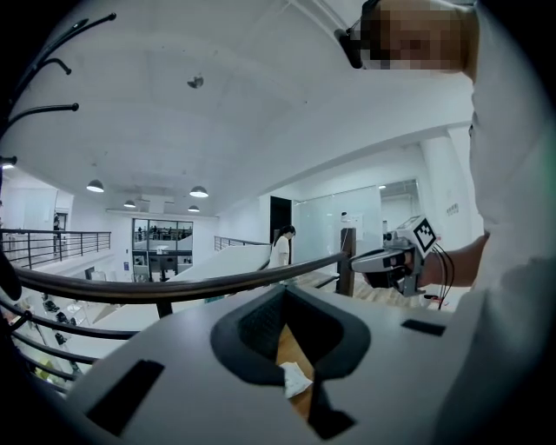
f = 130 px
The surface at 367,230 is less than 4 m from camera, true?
Yes.

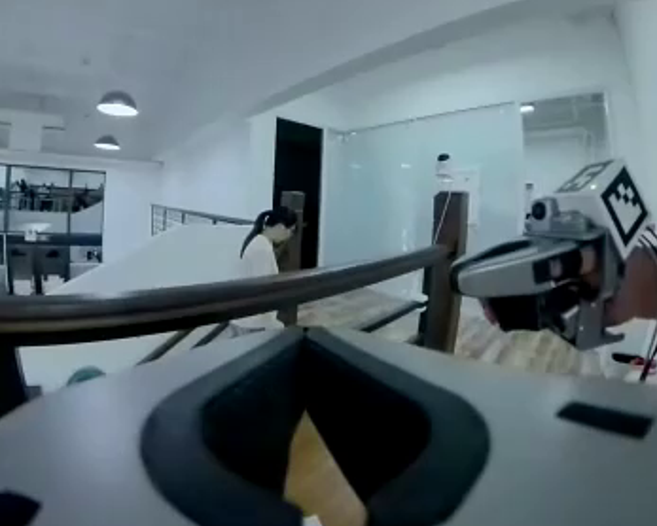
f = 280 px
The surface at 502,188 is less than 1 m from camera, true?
No.

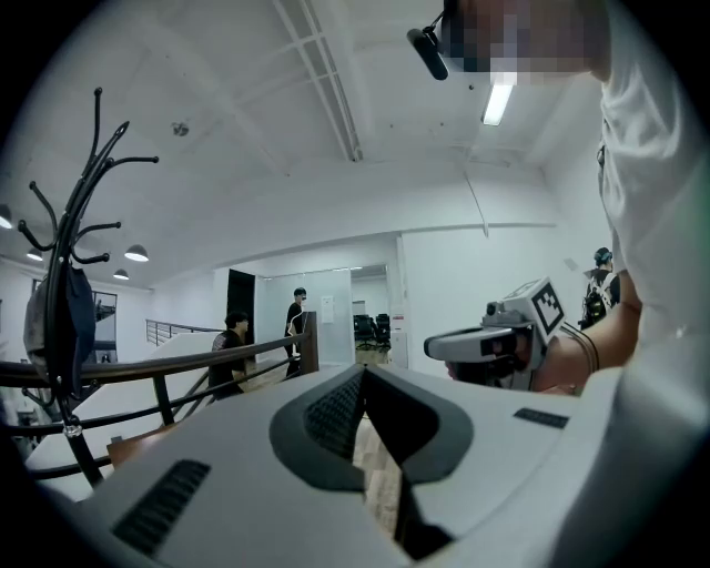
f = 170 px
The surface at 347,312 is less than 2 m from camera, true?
No.

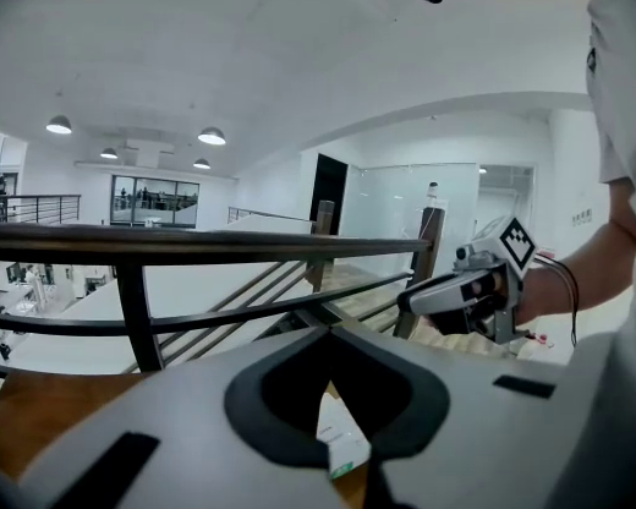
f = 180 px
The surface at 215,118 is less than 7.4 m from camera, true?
Yes.

